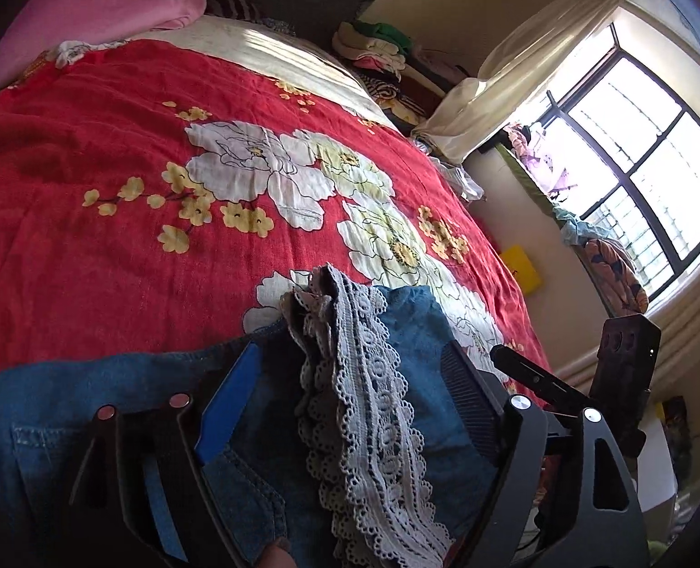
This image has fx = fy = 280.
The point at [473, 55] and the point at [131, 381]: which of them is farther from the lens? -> the point at [473, 55]
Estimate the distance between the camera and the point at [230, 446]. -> ~10.3 cm
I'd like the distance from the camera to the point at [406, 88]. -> ~137.6 cm
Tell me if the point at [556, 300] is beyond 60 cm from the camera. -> yes
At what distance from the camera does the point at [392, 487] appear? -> ~12.6 cm
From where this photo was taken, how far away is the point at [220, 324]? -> ~14.7 cm
